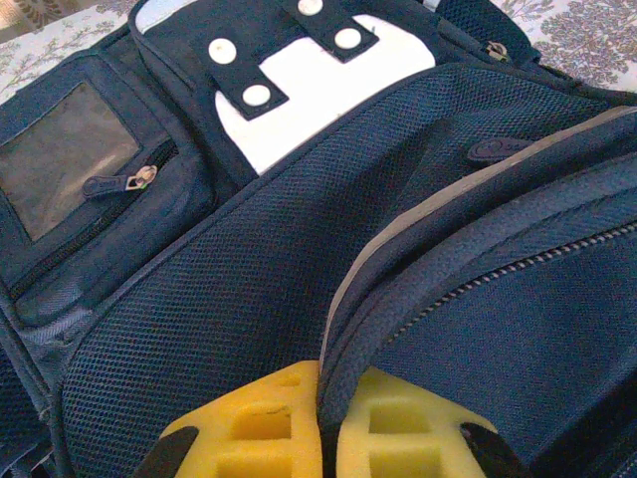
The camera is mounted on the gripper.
Q: Compute the depth of pixel (295, 271) in camera coordinates.
(A) 318 millimeters
(B) 31 millimeters
(C) 67 millimeters
(D) 146 millimeters
A: D
Q: Compute the depth of pixel (277, 80) in camera coordinates.
(A) 21 millimeters
(B) 44 millimeters
(C) 94 millimeters
(D) 200 millimeters
A: D
Q: Compute the depth of pixel (305, 128) in camera coordinates.
(A) 80 millimeters
(B) 122 millimeters
(C) 279 millimeters
(D) 184 millimeters
A: D
Q: Compute the depth of pixel (279, 436) in camera coordinates.
(A) 69 millimeters
(B) 97 millimeters
(C) 49 millimeters
A: A
Q: Compute the depth of pixel (378, 184) in camera coordinates.
(A) 158 millimeters
(B) 340 millimeters
A: A
Q: Compute the depth of pixel (310, 208) in camera coordinates.
(A) 152 millimeters
(B) 82 millimeters
A: A
Q: Find the depth of pixel (275, 454).
(A) 59 millimeters
(B) 21 millimeters
(C) 35 millimeters
(D) 97 millimeters
A: A
